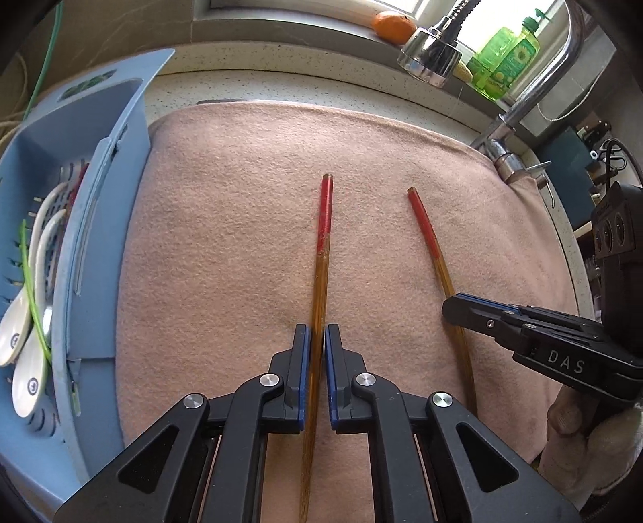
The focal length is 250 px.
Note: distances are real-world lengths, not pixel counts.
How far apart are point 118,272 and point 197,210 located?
0.062 metres

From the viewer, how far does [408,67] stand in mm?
147

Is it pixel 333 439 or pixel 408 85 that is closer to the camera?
pixel 333 439

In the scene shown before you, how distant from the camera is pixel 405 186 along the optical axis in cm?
18.5

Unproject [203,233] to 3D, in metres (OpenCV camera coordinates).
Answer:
(-0.064, -0.020, 0.128)

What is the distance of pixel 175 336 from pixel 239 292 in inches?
1.65

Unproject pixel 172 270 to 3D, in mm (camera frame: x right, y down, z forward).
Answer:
(-77, 2, 116)

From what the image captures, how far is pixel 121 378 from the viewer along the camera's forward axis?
8.8 cm

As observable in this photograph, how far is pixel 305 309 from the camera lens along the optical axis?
0.129m

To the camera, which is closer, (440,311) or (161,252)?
(161,252)

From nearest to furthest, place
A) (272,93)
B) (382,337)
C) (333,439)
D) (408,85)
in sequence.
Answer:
(333,439) → (382,337) → (272,93) → (408,85)

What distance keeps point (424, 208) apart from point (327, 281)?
0.102 metres

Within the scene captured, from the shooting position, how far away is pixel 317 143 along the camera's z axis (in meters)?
0.176

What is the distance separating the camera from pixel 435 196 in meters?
0.192

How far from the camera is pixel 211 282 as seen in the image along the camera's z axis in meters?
0.121

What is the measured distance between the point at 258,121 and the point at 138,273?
0.472ft

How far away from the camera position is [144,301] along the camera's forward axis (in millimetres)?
107

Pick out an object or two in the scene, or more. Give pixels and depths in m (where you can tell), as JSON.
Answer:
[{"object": "blue rack", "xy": [92, 225]}, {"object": "faucet", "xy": [431, 60]}, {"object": "pink towel", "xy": [226, 209], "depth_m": 0.137}]
